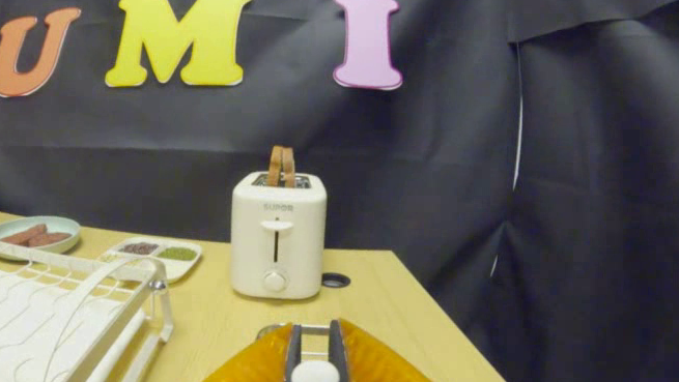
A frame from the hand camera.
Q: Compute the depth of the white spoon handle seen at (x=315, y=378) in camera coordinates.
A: Its depth is about 3.5 in.
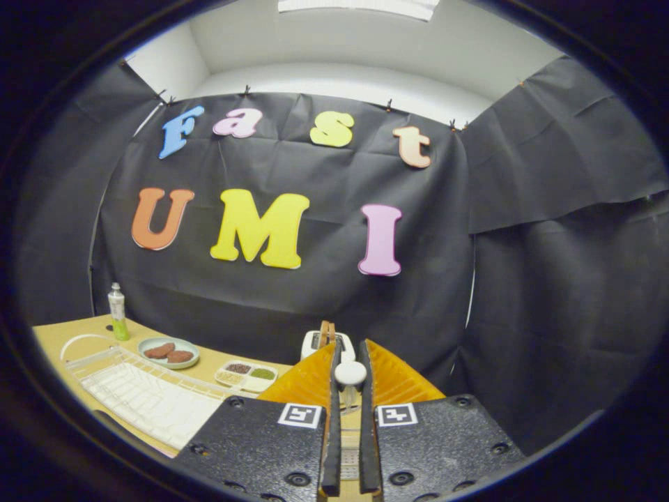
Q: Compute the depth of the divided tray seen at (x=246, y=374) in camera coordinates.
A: Its depth is about 19.7 in.
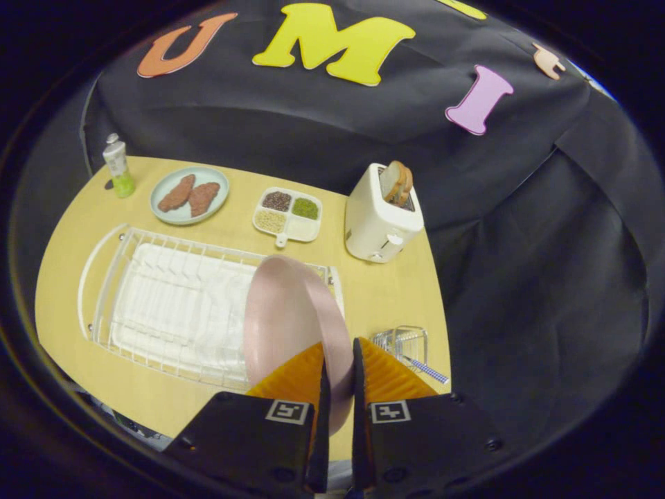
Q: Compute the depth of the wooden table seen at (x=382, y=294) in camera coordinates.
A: Its depth is about 19.6 in.
